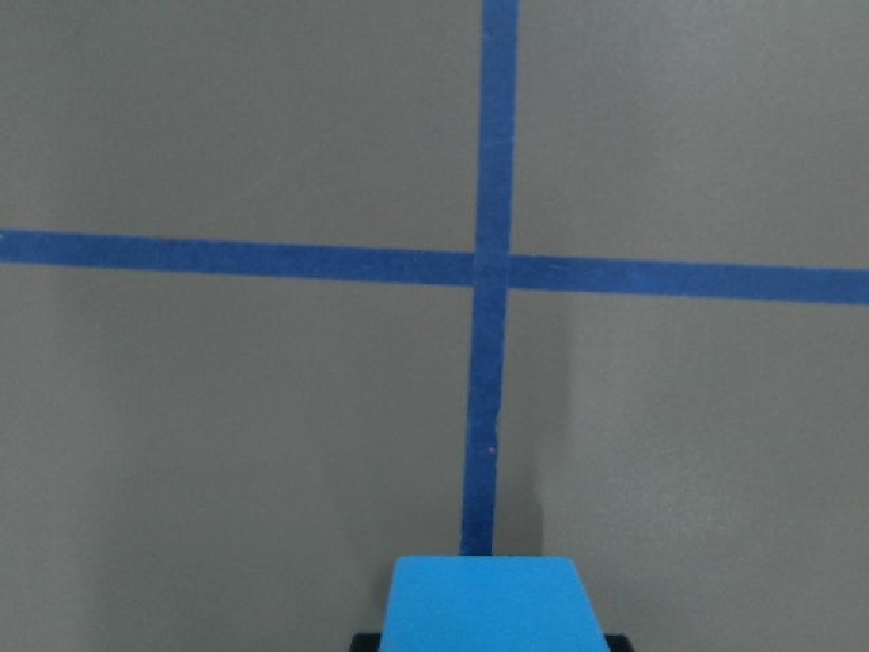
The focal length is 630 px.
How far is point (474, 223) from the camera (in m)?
0.18
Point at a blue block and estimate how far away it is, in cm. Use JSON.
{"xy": [451, 603], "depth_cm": 14.4}
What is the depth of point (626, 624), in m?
0.19
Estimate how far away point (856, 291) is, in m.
0.18
